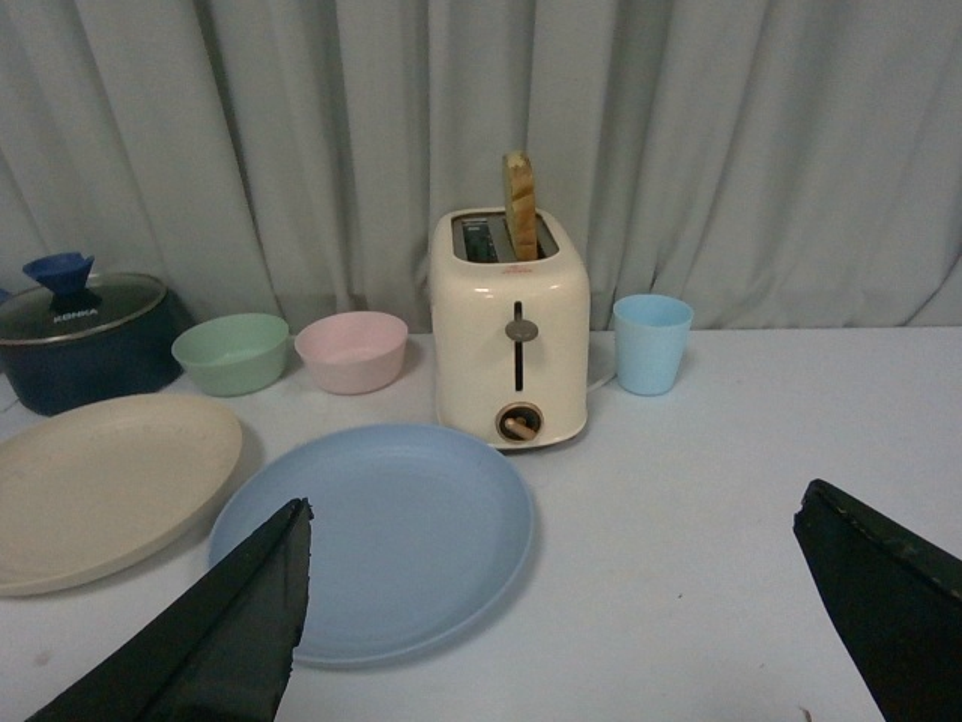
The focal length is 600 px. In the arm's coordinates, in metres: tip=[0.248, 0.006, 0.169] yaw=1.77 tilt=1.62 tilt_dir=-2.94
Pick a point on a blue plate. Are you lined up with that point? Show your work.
Blue plate: pixel (423, 527)
Going straight down, the gripper lands: below the picture
Offset right in the picture ≈ -0.060 m
Offset up in the picture ≈ 0.263 m
Picture right, in the arm's axes = (cos(yaw), sin(yaw)) = (cos(1.77), sin(1.77)) = (-0.198, 0.980)
Picture up, in the arm's axes = (-sin(yaw), cos(yaw)) = (-0.980, -0.198)
Move = offset right × picture right + offset up × picture up = -0.060 × (-0.198, 0.980) + 0.263 × (-0.980, -0.198) = (-0.246, -0.111) m
Target = tip + move = (0.248, 0.006) + (-0.246, -0.111) = (0.002, -0.105) m
Distance to move = √((-0.246)² + (-0.111)²) = 0.270 m
Lined up (within 0.02 m)? 0.270 ≥ 0.02, so no
